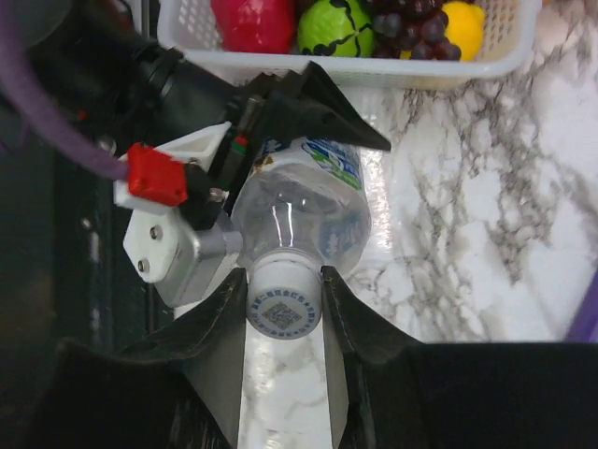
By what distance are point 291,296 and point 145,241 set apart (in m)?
0.079

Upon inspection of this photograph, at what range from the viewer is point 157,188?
0.124 m

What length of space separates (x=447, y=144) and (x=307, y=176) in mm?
289

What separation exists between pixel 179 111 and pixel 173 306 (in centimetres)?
10.2

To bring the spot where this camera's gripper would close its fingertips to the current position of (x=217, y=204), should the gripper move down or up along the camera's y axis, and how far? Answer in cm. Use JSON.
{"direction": "up", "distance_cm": 2.8}

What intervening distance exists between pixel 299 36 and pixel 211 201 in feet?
0.988

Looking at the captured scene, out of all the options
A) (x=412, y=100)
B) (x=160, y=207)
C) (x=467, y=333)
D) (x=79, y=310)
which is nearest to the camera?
(x=160, y=207)

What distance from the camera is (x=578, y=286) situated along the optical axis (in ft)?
1.193

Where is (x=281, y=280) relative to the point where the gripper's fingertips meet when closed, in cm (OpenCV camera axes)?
(-0.1, -0.1, -2.1)

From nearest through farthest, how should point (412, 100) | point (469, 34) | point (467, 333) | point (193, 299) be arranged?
point (193, 299), point (469, 34), point (467, 333), point (412, 100)

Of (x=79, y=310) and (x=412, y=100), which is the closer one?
(x=412, y=100)

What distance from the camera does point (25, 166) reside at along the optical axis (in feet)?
1.642

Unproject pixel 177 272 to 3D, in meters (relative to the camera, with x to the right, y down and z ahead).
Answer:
(-0.050, 0.019, 0.149)

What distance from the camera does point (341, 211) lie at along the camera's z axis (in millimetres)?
174

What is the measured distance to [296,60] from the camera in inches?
13.07

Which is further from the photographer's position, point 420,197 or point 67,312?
point 67,312

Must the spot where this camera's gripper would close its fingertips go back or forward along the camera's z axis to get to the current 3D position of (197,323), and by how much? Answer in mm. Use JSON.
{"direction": "back", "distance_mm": 61}

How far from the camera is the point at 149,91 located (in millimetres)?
189

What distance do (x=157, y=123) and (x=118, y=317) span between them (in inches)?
13.36

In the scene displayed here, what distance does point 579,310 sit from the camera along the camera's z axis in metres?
0.361

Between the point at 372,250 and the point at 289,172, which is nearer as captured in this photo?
the point at 289,172

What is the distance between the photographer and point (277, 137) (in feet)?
0.568

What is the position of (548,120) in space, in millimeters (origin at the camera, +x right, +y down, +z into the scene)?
(263, -113, 386)

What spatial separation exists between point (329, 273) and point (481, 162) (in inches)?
13.05

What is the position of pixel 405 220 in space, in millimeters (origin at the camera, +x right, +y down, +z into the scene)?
(114, -7, 402)

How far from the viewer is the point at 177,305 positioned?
0.520 ft

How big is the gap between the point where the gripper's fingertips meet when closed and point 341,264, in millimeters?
41
